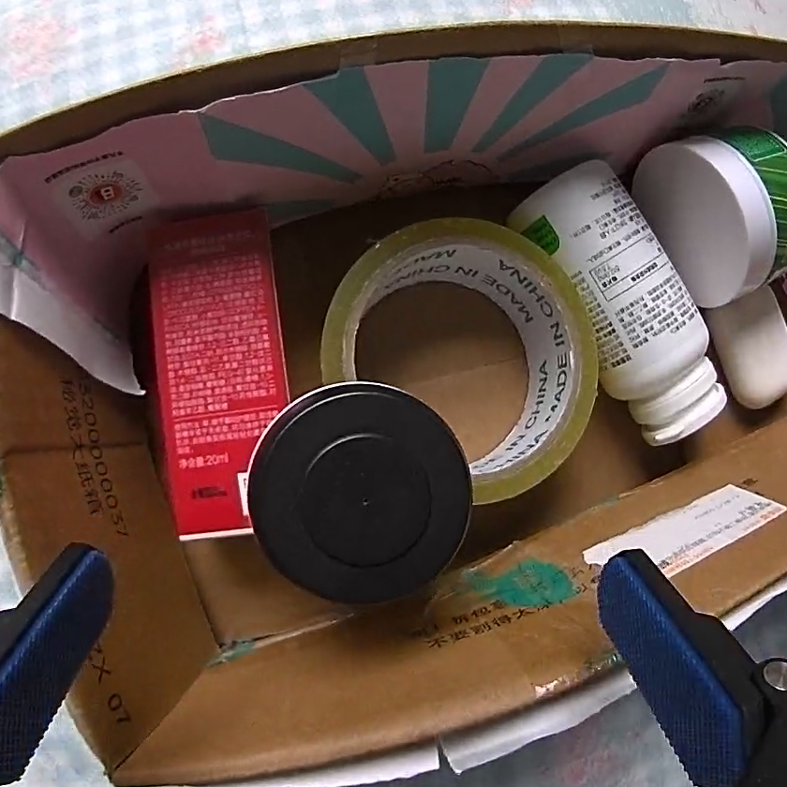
Quick one: is the red carton located at (215,314) under 5.3 centimeters wide? (yes/no)
Answer: Yes.
At what distance from the camera does the red carton located at (215,314) appear?
Answer: ~17.8 centimeters.
Tell me how far it is between the red carton located at (215,314) and the white bottle located at (579,217).
Answer: ~12.9 centimeters.
what is distance of the white bottle located at (579,217) to the camera
Answer: ~18.7 centimeters.
